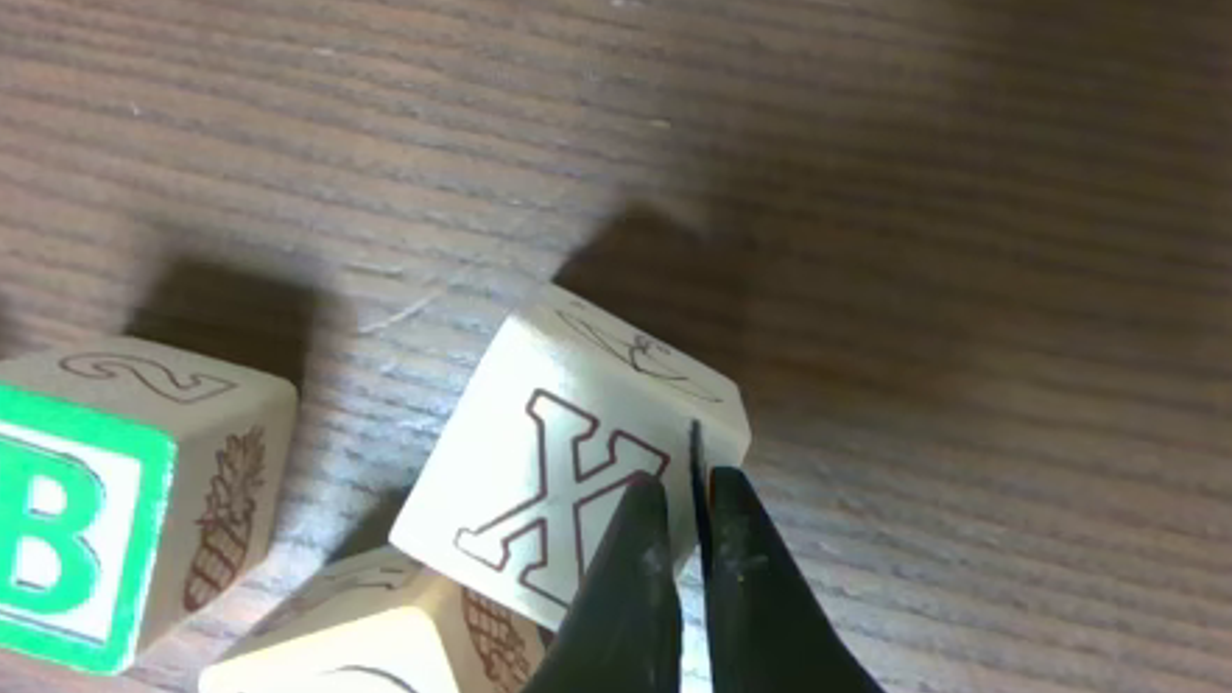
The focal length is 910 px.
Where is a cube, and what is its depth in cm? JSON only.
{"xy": [107, 440], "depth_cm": 10.3}
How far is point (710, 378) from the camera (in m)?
0.118
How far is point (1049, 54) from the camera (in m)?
0.123
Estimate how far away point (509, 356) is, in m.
0.100
